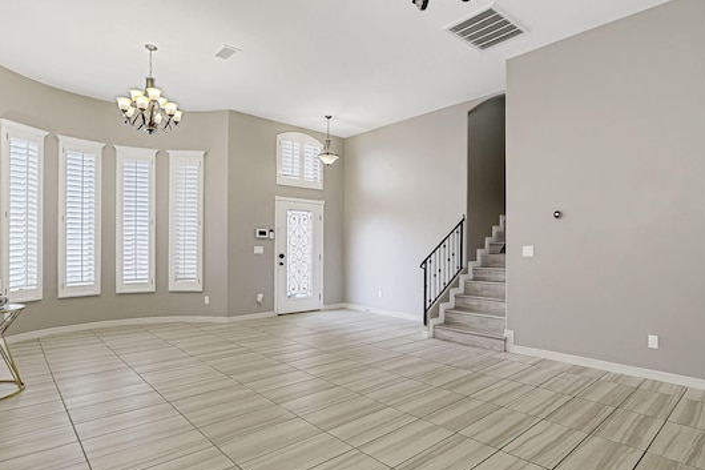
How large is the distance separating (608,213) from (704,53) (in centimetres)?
169

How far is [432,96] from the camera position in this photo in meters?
6.43

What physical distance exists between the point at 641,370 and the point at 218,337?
5.36 metres

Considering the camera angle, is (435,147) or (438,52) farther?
(435,147)

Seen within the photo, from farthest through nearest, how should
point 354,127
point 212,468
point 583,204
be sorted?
1. point 354,127
2. point 583,204
3. point 212,468

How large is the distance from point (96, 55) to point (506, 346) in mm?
6313

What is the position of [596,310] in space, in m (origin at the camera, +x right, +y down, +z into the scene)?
(2.71, 0.84, 4.29)

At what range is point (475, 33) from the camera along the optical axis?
4.49 metres

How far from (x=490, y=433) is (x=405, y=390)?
102 centimetres

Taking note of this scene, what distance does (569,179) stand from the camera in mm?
4576

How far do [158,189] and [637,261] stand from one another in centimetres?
715

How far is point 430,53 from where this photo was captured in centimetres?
498

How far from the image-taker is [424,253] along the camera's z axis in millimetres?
7154

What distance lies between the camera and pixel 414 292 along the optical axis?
7274 millimetres

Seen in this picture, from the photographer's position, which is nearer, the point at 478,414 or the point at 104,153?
the point at 478,414

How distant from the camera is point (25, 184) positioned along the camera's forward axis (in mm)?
5754

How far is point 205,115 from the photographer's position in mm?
7319

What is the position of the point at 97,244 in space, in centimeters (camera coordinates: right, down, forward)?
(-407, 15, 663)

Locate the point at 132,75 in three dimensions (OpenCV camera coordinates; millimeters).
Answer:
(-3043, -2218, 5746)

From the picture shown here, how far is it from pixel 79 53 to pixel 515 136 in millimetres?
5556

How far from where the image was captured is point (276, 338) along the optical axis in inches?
232

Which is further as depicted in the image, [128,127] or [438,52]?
[128,127]

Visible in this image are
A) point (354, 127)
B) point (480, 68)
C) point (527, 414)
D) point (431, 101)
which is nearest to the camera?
point (527, 414)
